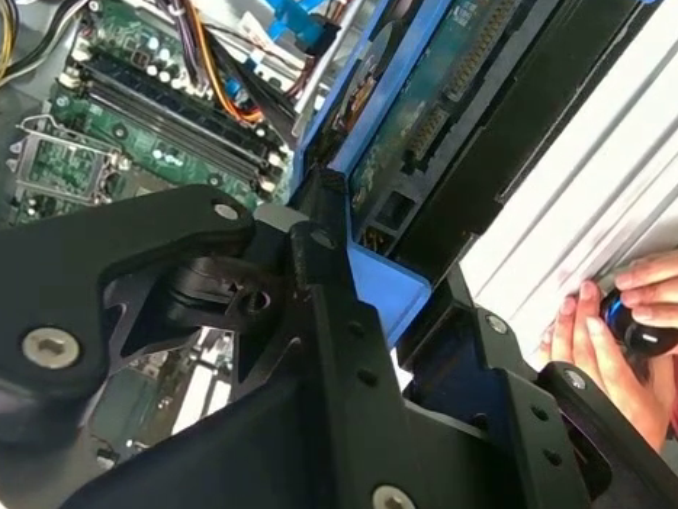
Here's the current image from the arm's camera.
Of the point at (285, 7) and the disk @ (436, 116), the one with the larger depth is the point at (285, 7).
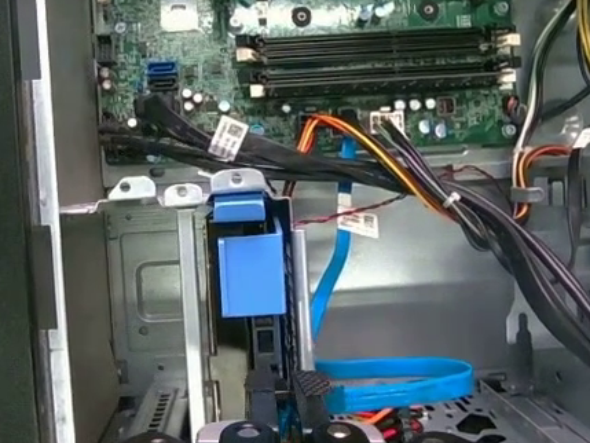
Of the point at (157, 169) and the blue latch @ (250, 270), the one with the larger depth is the point at (157, 169).
